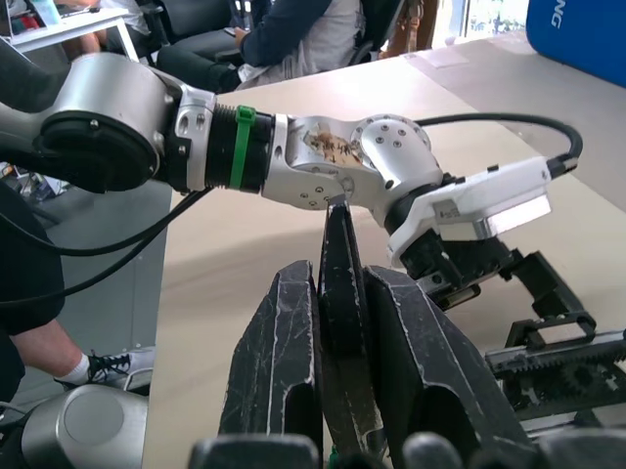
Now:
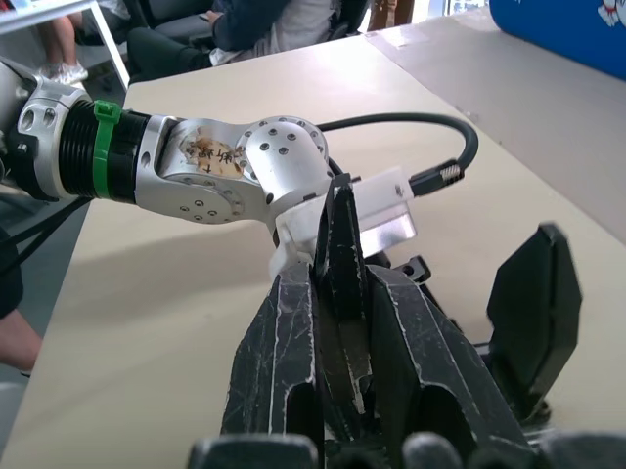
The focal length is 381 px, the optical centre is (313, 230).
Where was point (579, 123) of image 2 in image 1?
out of view
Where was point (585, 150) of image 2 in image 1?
out of view
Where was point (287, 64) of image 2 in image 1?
[333, 83]
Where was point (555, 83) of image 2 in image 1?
[598, 104]
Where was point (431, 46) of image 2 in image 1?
[471, 67]
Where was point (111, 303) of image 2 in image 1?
[213, 302]
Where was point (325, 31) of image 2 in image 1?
[350, 49]
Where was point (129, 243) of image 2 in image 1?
[217, 248]
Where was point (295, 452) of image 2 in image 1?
on the gripper
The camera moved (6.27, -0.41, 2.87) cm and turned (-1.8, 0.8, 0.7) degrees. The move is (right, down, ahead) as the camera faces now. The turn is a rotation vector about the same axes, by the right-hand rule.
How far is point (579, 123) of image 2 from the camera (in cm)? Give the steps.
Same point in image 1: out of view, so can't triangulate
Estimated depth ≈ 35.2 cm
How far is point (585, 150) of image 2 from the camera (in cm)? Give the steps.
Same point in image 1: out of view, so can't triangulate
Estimated depth ≈ 32.1 cm
